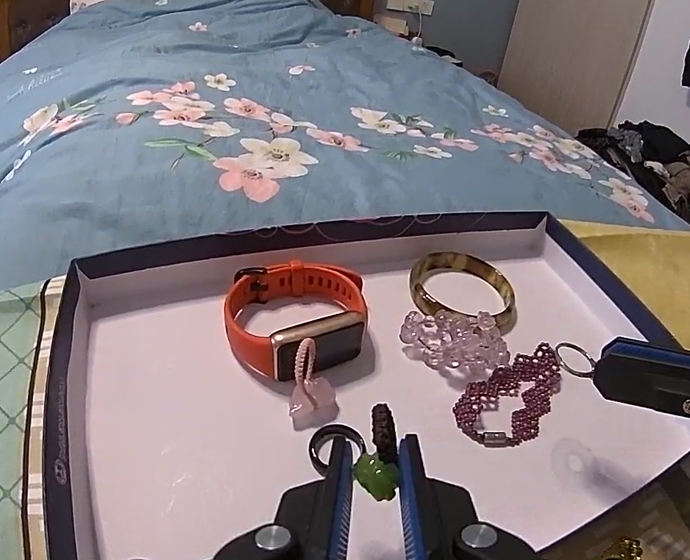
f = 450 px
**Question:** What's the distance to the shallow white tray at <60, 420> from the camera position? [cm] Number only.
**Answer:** 13.8

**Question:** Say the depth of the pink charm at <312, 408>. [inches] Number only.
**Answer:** 6.9

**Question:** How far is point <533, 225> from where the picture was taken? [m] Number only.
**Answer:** 0.298

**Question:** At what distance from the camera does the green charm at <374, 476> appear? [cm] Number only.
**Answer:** 11.7

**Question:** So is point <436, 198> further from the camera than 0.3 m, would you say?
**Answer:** Yes

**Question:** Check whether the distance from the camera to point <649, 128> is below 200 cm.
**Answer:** Yes

